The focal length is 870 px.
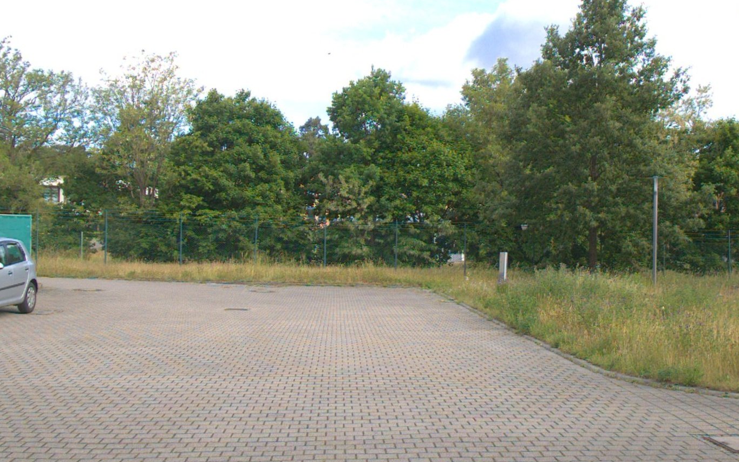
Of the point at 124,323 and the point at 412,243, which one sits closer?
the point at 124,323

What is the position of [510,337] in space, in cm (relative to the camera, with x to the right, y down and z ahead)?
(232, 166, 1429)

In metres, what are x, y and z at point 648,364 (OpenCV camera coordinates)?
(3.31, 1.51, 10.27)

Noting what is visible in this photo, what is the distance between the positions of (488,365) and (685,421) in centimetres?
354

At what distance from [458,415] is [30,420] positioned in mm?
3841

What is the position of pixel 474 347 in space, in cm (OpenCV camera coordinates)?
(154, 163, 1272)

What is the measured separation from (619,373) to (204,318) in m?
9.65

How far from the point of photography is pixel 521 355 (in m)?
12.2

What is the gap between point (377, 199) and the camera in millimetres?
49847

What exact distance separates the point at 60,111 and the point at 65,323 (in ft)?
127

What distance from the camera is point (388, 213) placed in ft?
157

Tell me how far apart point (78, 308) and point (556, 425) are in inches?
557

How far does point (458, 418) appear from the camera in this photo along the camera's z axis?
308 inches

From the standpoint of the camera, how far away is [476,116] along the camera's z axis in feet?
166

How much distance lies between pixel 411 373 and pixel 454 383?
0.81 meters

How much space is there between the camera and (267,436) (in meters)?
7.34

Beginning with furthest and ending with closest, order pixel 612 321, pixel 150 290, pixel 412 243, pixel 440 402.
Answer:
pixel 412 243
pixel 150 290
pixel 612 321
pixel 440 402

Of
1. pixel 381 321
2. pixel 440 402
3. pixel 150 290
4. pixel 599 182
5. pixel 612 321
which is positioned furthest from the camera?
pixel 599 182

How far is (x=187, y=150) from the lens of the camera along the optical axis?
48.9 metres

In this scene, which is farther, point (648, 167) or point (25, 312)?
point (648, 167)

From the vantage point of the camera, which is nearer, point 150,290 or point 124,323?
point 124,323

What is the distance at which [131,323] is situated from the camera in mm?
16151

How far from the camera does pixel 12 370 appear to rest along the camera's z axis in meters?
10.3
